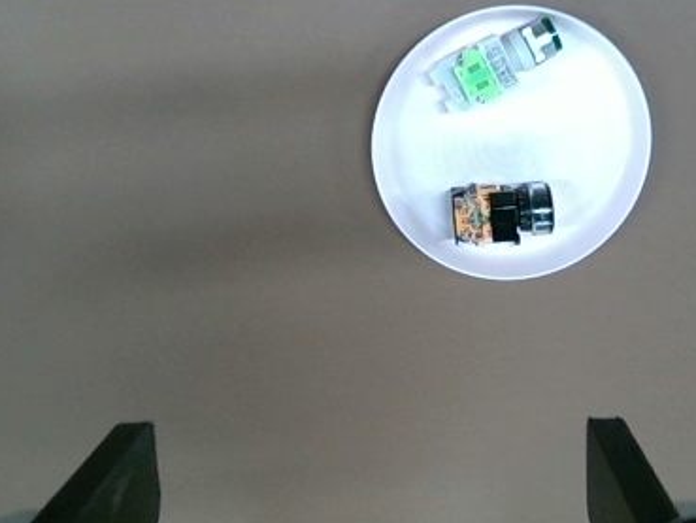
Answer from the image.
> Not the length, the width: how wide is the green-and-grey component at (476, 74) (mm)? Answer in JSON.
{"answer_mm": 34}
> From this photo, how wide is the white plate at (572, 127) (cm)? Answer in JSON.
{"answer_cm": 18.3}
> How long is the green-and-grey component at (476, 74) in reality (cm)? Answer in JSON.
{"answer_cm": 7.8}
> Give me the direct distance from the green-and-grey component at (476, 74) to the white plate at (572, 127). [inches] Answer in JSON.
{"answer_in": 3.3}
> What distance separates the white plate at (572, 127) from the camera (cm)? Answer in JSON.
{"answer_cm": 49.2}
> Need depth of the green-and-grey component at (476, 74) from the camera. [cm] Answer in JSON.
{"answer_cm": 45.3}
